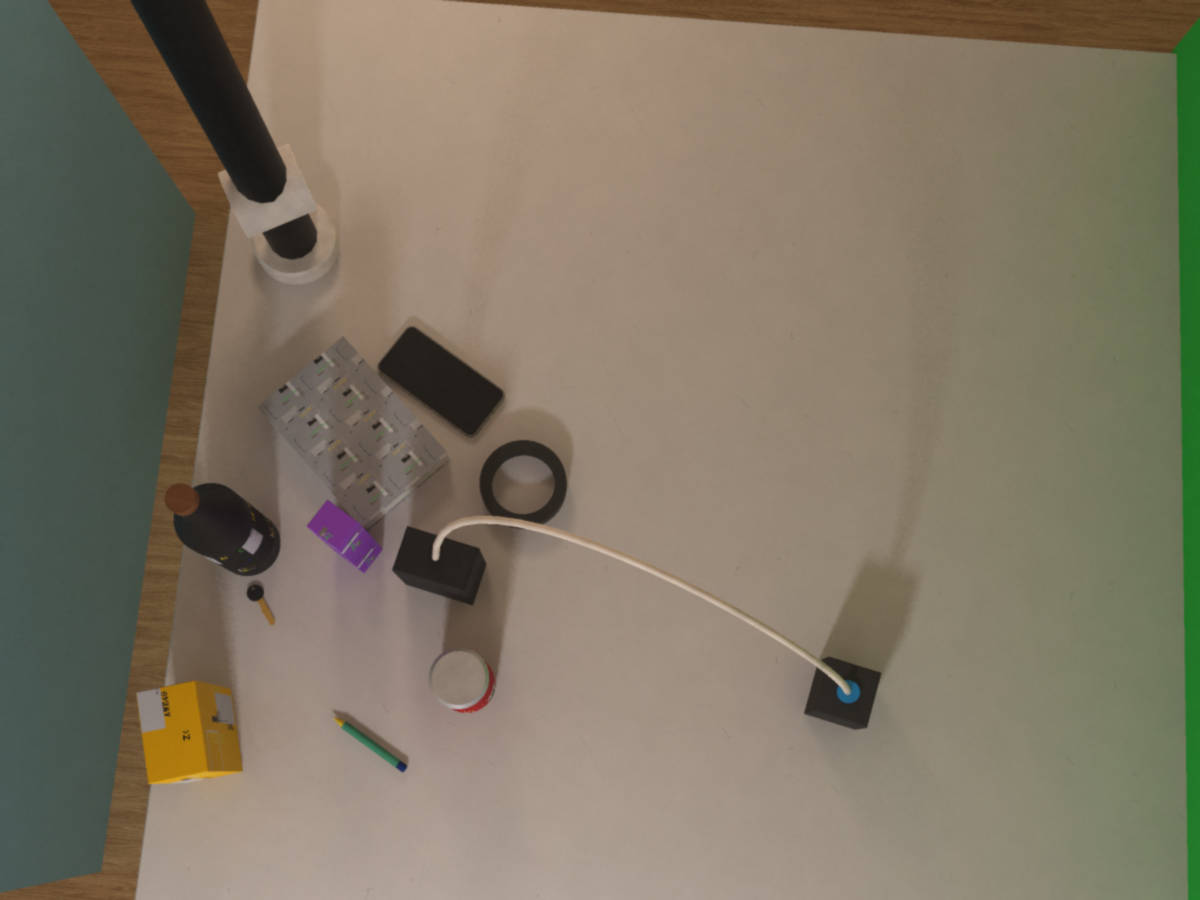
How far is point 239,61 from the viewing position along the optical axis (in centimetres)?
280.4

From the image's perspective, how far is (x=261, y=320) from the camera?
5.851 ft

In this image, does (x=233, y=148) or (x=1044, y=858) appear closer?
(x=233, y=148)

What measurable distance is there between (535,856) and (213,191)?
159.6cm

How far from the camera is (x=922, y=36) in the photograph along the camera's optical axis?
187.6 centimetres

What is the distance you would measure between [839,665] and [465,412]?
53.4 centimetres

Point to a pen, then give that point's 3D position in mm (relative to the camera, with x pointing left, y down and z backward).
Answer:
(371, 744), at (263, 339, -1664)

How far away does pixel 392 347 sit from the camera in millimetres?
1769

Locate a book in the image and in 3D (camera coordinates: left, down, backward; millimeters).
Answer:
(354, 433), at (291, -20, -1719)

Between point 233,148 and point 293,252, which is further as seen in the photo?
point 293,252

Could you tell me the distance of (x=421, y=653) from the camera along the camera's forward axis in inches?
66.82

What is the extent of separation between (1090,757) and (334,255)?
1082 millimetres

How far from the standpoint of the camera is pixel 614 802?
5.455 ft

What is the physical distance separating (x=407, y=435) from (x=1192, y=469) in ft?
3.067

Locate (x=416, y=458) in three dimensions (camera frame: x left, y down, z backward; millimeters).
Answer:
(217, 10, -1713)

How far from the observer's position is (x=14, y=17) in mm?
1881

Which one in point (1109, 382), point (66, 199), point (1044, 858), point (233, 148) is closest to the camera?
point (233, 148)

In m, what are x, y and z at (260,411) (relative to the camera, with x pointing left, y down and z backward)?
(0.404, -0.046, -1.724)

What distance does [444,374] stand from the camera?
176.2cm
